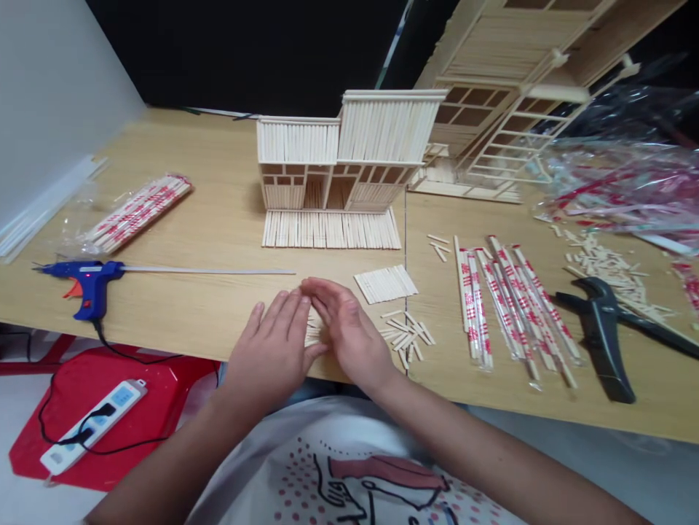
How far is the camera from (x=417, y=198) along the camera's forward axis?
45.9 centimetres

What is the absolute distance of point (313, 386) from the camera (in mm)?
368

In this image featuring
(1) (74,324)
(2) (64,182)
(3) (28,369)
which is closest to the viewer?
(1) (74,324)

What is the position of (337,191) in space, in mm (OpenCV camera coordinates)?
(-25, -170, 426)

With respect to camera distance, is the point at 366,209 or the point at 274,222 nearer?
the point at 274,222

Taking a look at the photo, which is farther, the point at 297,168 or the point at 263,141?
the point at 297,168

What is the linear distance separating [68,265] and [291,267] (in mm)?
310

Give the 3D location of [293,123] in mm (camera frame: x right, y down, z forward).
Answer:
(-66, -219, 269)

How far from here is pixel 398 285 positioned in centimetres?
35.5

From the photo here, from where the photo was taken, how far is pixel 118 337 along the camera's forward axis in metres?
0.220

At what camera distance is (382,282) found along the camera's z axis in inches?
13.82

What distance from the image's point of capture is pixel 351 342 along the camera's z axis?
0.212m

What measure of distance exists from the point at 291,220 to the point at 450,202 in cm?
28.5

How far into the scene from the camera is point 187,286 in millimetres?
275

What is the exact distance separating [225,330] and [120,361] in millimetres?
438

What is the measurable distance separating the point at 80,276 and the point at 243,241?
0.757ft

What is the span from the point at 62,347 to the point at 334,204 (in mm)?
1160

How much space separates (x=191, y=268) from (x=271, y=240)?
0.436 feet

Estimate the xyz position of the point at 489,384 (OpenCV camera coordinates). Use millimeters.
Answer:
(155, 189, 322)

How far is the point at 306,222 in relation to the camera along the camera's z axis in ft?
1.220

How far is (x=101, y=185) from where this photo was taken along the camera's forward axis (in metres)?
0.306

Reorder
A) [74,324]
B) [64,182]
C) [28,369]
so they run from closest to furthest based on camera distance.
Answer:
[74,324]
[64,182]
[28,369]

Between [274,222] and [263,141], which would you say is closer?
[263,141]
